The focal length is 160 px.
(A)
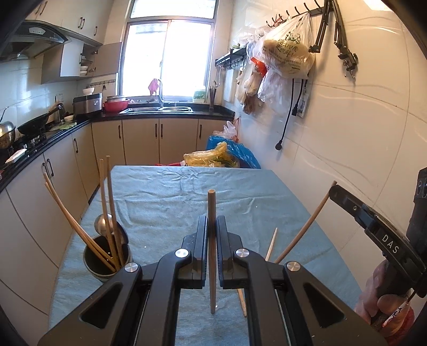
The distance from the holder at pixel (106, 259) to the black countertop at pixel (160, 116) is 1396 mm.
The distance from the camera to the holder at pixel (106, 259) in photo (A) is 203 mm.
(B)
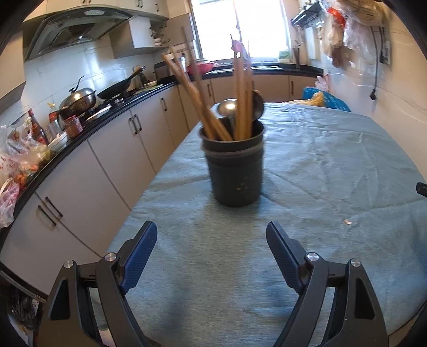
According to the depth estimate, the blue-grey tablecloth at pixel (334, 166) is 250 mm from the camera.
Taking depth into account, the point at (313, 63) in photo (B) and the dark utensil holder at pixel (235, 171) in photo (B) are 1841 mm apart.
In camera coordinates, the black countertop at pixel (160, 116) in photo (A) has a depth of 1372 mm.
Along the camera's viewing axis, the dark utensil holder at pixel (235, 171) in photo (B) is 184 mm out.
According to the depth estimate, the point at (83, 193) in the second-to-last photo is 1167 mm from the camera.
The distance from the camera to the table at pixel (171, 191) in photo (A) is 511 mm.
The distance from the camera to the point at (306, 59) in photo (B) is 1260 mm.
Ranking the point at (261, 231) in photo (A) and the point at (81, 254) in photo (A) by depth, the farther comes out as the point at (261, 231) in photo (A).
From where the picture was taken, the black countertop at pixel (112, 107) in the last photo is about 885 mm away.
